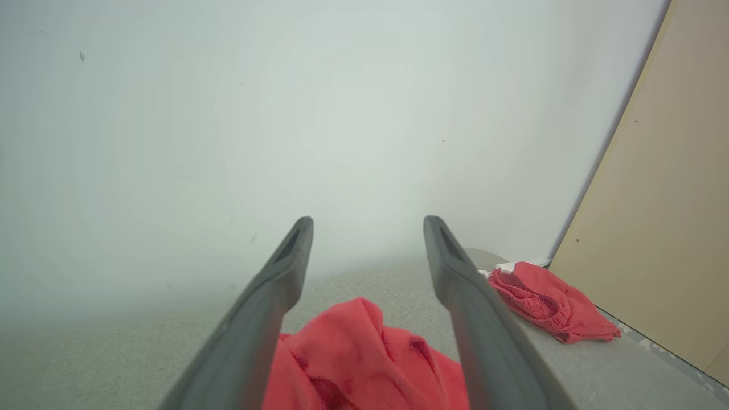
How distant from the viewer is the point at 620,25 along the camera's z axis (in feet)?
2.607

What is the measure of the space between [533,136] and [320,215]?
66.6 centimetres

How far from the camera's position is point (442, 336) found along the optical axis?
334 millimetres

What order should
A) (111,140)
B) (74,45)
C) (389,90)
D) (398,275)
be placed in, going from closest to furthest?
1. (74,45)
2. (111,140)
3. (398,275)
4. (389,90)

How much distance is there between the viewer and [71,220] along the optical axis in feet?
1.094

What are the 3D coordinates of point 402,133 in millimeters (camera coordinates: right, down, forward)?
(74, -168, 555)

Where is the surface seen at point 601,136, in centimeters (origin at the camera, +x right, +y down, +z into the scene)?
(88.2, -30.3, 101.2)

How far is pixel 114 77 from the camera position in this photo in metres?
0.305

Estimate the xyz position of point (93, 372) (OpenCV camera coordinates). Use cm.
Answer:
(-21.7, 12.3, 20.8)

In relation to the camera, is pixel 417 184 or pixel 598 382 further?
pixel 417 184

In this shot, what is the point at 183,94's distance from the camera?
34.7 cm

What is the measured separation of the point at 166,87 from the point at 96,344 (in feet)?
0.958

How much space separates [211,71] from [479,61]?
0.517 metres

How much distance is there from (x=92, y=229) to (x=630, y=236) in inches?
53.08

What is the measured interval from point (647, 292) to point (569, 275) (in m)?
0.235

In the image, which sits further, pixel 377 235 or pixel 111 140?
pixel 377 235

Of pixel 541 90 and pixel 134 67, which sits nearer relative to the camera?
pixel 134 67

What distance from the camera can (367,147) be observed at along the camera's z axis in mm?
524

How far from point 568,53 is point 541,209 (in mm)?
505

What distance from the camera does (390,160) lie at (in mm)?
566

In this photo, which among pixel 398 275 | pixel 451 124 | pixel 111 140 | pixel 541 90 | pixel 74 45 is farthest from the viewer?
pixel 541 90

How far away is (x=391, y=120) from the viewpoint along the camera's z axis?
528mm

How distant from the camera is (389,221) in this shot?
2.080ft
